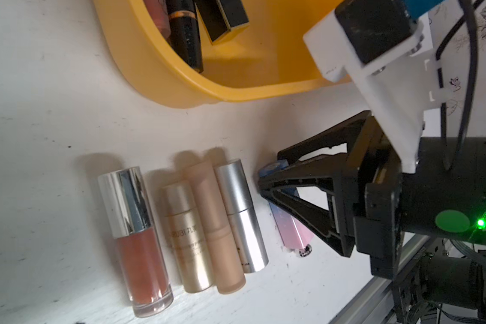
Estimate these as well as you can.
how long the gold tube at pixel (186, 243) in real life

~6.4 cm.

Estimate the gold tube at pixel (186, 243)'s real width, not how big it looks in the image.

~2.0 cm.

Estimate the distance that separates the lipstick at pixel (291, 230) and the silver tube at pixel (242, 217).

~5.4 cm.

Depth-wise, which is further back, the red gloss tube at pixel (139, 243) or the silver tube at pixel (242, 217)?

The silver tube.

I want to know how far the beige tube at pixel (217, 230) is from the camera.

~18.8 cm.

